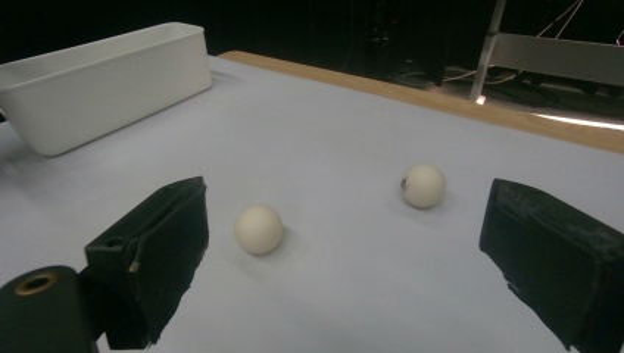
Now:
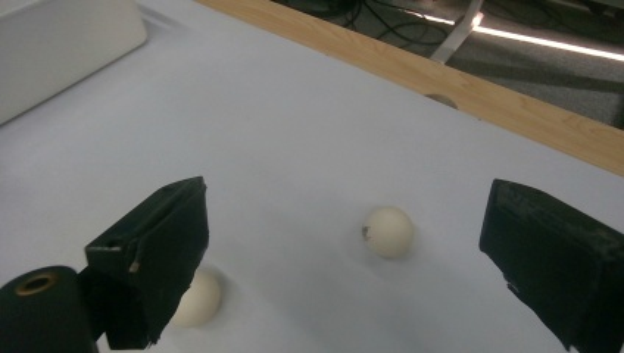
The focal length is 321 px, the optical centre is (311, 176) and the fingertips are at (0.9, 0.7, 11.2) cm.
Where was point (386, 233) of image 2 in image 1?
[421, 184]
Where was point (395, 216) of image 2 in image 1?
[429, 171]
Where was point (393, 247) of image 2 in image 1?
[427, 198]
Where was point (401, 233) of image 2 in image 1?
[434, 184]
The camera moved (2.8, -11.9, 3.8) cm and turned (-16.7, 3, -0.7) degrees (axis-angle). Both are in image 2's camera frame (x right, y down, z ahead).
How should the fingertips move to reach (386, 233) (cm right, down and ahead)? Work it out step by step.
In image 1: (421, 184)
Lens distortion: small
With the camera's turn undone = (421, 184) rotated by (16.7, -3, 0.7) degrees = (406, 90)
Parallax in y = 90 - 233 = -143 px
Pixels from centre = 90 - 176 = -86 px
Depth = (focal length · move down - pixels from centre · move ahead) / parallax = (321 · (-11.9) - (-86) · 3.8) / (-143) = (-3819.9 - (-326.8)) / (-143) = -3493.1 / (-143) = 24.4 cm
Right of the camera = (x - centre x) · depth / focal length = (386 - 311) · 24.4 / 321 = 5.7 cm
Down from the camera = (y - centre y) · depth / focal length = (233 - 176) · 24.4 / 321 = 4.3 cm
From the fingertips = (right, down, depth) - fingertips = (5.7, 4.3, 24.4) - (0.9, 0.7, 11.2) = (4.8, 3.6, 13.2) cm
Between the fingers? no
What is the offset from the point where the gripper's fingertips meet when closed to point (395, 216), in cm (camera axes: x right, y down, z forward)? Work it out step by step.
In image 1: (429, 171)
Lens distortion: small
With the camera's turn undone = (429, 171) rotated by (16.7, -3, 0.7) degrees = (416, 77)
Parallax in y = 77 - 216 = -139 px
Pixels from centre = 77 - 176 = -99 px
Depth = (focal length · move down - pixels from centre · move ahead) / parallax = (321 · (-11.9) - (-99) · 3.8) / (-139) = (-3819.9 - (-376.2)) / (-139) = -3443.7 / (-139) = 24.8 cm
Right of the camera = (x - centre x) · depth / focal length = (395 - 311) · 24.8 / 321 = 6.5 cm
Down from the camera = (y - centre y) · depth / focal length = (216 - 176) · 24.8 / 321 = 3.1 cm
From the fingertips = (right, down, depth) - fingertips = (6.5, 3.1, 24.8) - (0.9, 0.7, 11.2) = (5.6, 2.4, 13.6) cm
Between the fingers? no
